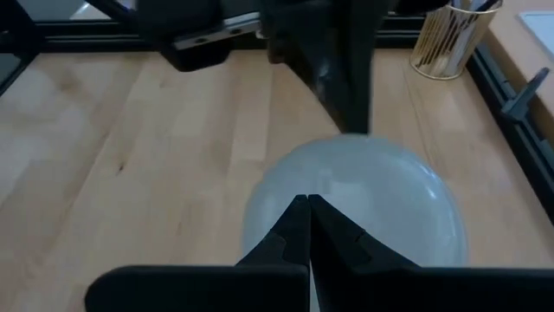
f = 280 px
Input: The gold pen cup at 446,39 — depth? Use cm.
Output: 38.2 centimeters.
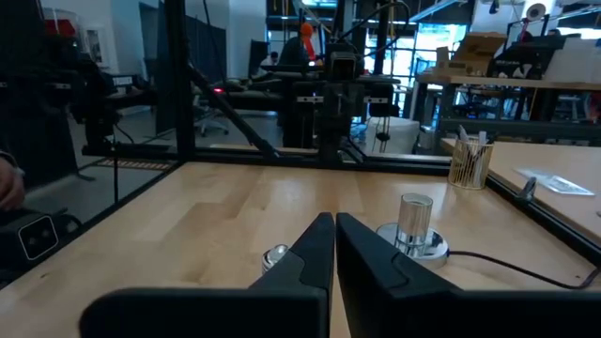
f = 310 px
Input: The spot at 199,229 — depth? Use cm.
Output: 46.1 centimeters.
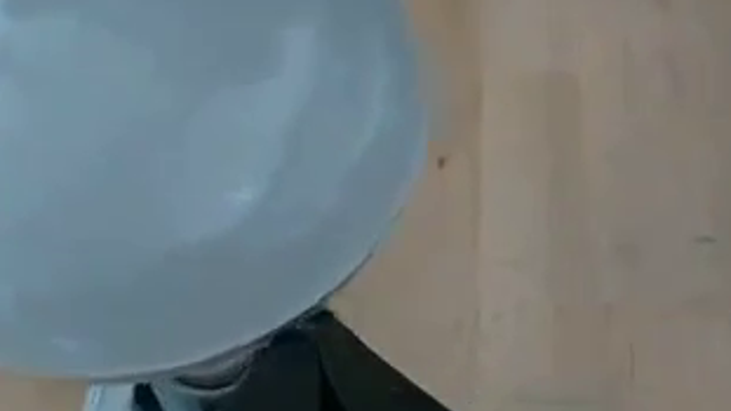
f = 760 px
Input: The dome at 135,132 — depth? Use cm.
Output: 11.0 centimeters.
